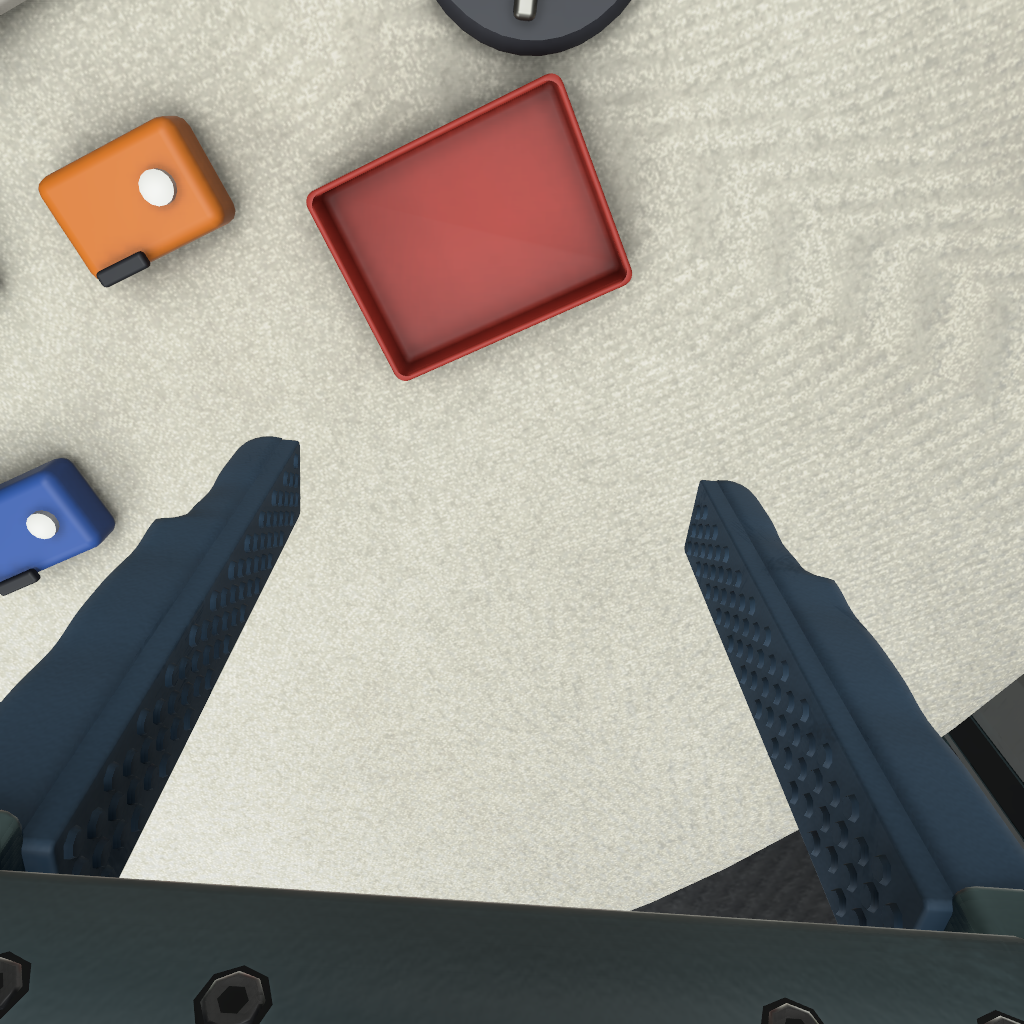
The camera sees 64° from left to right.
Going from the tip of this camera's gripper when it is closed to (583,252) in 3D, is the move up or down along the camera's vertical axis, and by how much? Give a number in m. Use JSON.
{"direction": "up", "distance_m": 0.130}

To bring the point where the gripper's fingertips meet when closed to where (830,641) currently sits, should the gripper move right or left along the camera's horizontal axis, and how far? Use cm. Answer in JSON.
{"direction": "right", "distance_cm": 4.8}

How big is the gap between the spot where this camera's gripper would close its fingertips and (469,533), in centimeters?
32.4

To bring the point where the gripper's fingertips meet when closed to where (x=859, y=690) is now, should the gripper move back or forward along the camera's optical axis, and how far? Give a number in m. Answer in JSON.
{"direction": "back", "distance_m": 0.063}

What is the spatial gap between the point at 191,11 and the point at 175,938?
0.424 m

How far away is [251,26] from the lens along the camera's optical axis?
372 mm

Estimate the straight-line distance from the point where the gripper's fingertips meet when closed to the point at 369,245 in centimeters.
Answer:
28.7

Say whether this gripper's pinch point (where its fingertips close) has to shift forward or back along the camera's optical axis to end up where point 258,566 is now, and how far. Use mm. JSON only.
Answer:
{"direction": "back", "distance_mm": 33}

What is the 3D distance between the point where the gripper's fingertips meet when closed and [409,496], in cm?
31.6

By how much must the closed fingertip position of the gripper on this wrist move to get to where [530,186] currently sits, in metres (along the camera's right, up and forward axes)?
(0.012, 0.158, 0.232)

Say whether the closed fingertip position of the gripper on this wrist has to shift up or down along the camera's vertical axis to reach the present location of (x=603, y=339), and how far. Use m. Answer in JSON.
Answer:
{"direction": "up", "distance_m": 0.090}

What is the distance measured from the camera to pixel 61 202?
37.7cm

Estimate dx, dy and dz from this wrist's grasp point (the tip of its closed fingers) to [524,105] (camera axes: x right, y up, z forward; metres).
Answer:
(0.009, 0.190, 0.216)

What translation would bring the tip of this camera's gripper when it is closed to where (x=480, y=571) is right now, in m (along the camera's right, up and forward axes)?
(-0.017, -0.040, 0.334)

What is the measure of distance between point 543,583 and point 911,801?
0.419 metres

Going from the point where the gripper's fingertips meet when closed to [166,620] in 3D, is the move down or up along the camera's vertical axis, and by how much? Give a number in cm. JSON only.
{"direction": "down", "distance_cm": 1.7}

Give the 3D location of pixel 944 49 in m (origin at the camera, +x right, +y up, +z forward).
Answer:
(0.202, 0.216, 0.378)

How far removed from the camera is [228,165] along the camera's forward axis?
39.8 centimetres

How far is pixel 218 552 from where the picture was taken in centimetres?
12.0

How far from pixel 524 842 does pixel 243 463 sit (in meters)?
0.531
